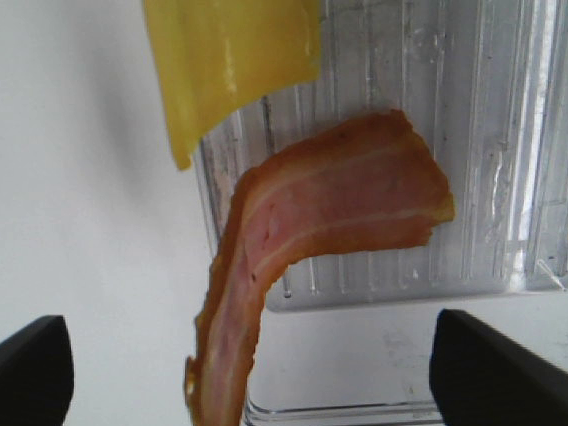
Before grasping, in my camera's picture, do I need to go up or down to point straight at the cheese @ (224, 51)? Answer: up
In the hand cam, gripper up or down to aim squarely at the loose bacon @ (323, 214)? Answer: up
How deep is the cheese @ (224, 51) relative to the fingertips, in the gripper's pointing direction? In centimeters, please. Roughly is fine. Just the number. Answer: 2
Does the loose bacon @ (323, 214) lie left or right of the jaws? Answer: right
